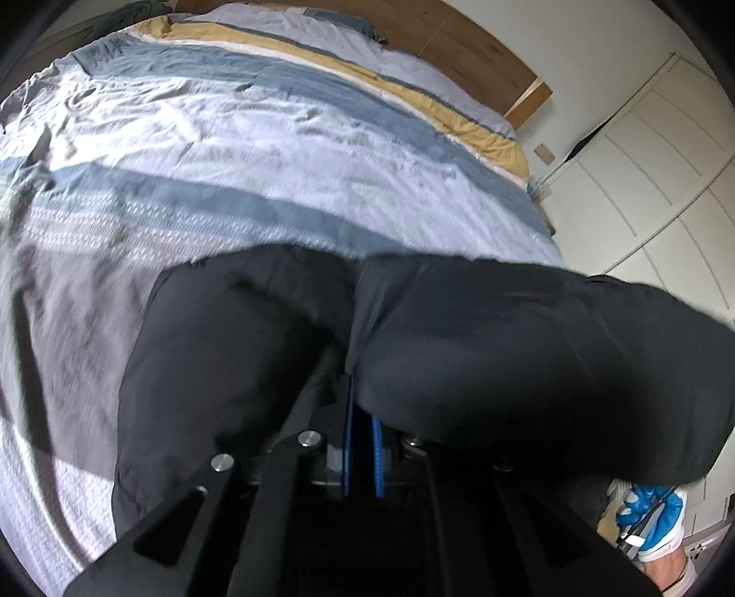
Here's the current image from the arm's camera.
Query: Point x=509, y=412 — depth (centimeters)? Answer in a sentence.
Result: The distance between the camera and point x=509, y=412 comes out to 10 cm.
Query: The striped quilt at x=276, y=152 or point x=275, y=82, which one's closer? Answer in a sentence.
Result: In the comparison between point x=275, y=82 and the striped quilt at x=276, y=152, the closer to the camera is the striped quilt at x=276, y=152.
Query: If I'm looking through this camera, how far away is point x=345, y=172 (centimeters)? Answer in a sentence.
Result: The image puts point x=345, y=172 at a depth of 35 cm.
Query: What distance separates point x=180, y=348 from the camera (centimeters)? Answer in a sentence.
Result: From the viewpoint of this photo, point x=180, y=348 is 10 cm away.
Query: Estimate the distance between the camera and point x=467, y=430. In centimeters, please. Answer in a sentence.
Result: The distance between the camera and point x=467, y=430 comes out to 9 cm.
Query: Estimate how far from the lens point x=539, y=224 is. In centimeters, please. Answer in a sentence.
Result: The depth of point x=539, y=224 is 79 cm.
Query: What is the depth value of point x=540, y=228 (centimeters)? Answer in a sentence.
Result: Relative to the camera, point x=540, y=228 sits at a depth of 77 cm.
